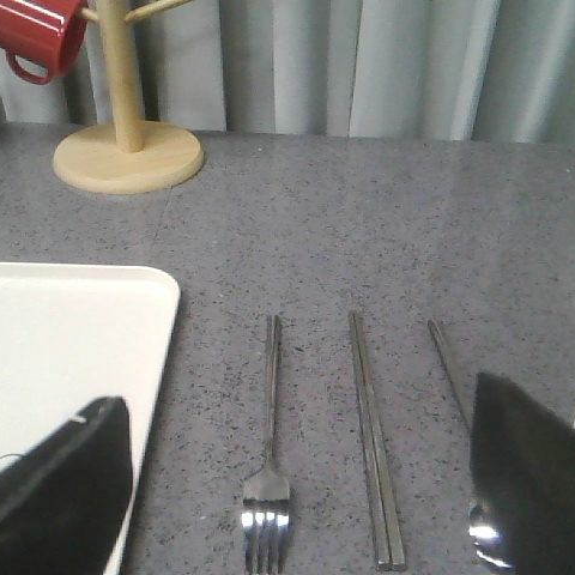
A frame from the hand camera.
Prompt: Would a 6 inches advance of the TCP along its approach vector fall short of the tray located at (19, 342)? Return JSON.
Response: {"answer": true}

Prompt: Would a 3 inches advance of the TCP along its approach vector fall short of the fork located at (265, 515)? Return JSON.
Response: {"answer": true}

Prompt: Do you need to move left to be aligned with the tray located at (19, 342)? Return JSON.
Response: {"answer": true}

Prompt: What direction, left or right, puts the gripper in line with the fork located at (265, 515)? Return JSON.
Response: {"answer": "left"}

